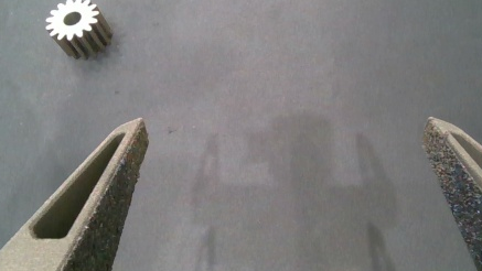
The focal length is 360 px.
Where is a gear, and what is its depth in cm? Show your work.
Position in the image: (78, 29)
Opposite edges: (62, 3), (95, 54)
Apparent size = √((95 − 62)² + (54 − 3)²) = 61 px
True size ≈ 4.6 cm
Depth = focal length × true size / apparent size = 360 × 4.6 / 61 = 27.1 cm
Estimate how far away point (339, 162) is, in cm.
24.2
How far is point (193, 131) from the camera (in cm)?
25.9
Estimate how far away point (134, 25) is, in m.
0.30
